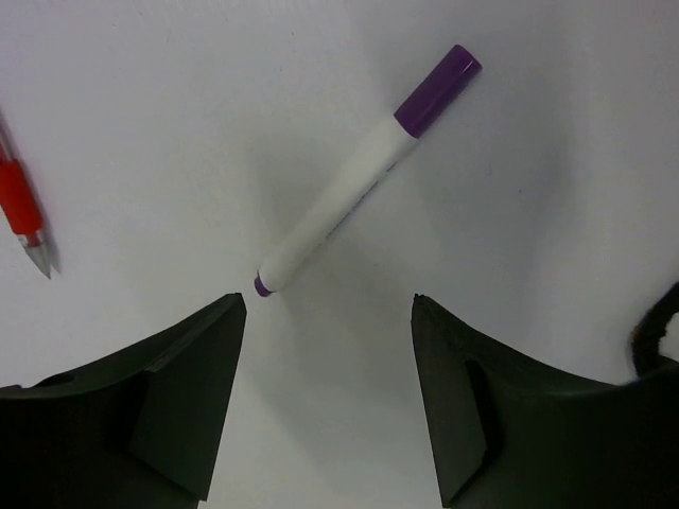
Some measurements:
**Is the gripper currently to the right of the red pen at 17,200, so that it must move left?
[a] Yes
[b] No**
[a] Yes

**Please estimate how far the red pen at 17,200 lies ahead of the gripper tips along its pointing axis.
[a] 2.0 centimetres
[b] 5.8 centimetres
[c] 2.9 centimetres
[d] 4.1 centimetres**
[d] 4.1 centimetres

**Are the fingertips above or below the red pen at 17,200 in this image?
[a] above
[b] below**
[b] below

